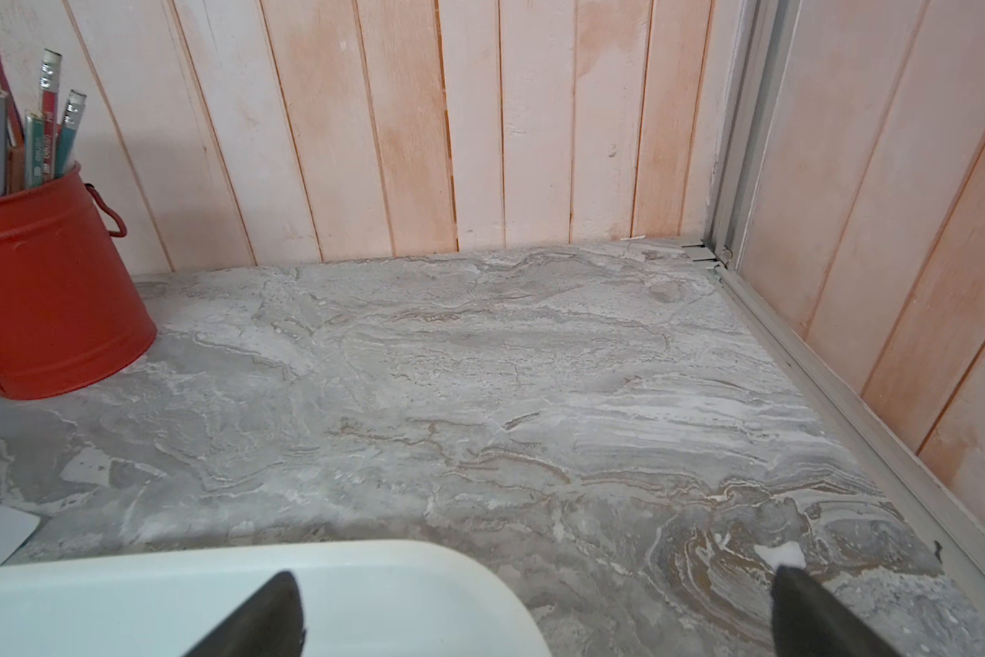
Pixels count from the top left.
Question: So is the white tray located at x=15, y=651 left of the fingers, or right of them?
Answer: left

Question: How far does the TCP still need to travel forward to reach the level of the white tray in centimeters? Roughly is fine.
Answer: 2

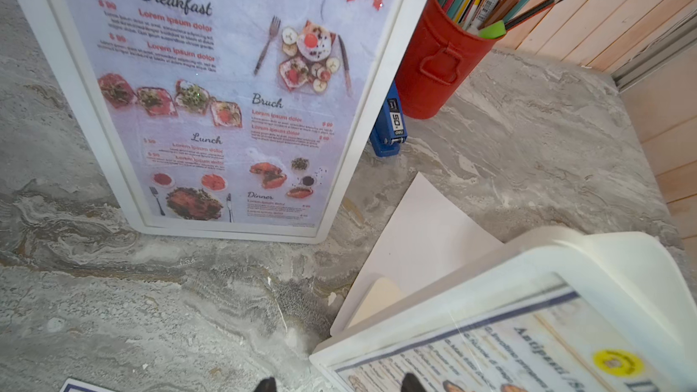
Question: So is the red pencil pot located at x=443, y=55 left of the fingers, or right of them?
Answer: right

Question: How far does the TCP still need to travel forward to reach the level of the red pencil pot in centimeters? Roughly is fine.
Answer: 27

